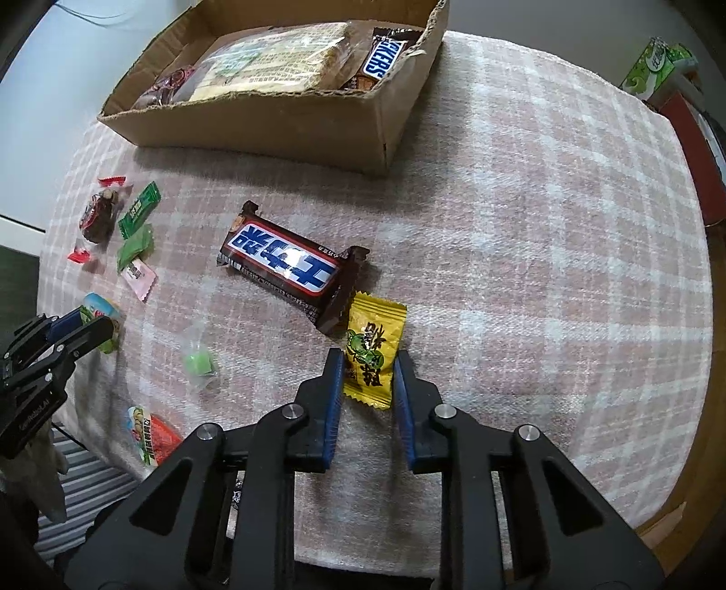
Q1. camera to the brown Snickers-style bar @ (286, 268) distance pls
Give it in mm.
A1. 117

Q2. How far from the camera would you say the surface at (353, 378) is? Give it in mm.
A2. 113

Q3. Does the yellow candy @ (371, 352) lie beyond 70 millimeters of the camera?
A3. Yes

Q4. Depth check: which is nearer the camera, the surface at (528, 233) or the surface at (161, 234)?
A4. surface at (528, 233)

